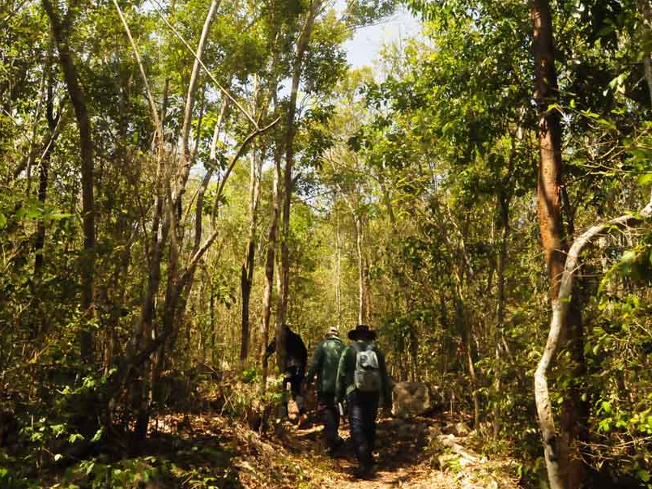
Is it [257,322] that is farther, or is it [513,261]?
[257,322]

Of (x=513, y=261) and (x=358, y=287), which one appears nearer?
(x=513, y=261)

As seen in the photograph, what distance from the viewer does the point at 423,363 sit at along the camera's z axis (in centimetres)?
1347

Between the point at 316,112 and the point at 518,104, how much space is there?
4.13 metres

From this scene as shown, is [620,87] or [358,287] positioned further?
[358,287]

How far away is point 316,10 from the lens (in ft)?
30.7

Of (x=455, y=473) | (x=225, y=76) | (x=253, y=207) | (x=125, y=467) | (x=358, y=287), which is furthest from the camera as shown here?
(x=358, y=287)

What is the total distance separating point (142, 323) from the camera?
19.5ft

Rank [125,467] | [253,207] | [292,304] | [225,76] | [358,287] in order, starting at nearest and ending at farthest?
[125,467] → [225,76] → [253,207] → [292,304] → [358,287]

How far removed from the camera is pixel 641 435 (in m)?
4.60

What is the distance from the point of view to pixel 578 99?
5.87 meters

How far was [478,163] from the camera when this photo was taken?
874cm

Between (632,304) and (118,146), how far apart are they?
20.3 feet

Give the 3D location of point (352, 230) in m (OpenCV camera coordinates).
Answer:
(1.07, -0.56, 21.56)

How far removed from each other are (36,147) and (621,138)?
610 cm

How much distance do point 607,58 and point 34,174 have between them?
6.65 metres

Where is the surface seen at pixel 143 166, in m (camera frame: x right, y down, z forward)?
(-2.19, -0.94, 6.74)

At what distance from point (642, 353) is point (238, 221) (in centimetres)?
1195

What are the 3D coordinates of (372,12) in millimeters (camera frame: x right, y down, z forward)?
(1035, -5184, 12126)

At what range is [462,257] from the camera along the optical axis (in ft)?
29.2

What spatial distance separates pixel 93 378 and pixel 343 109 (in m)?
14.3

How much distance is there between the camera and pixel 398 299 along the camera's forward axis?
44.7 ft

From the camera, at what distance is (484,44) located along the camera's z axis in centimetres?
619
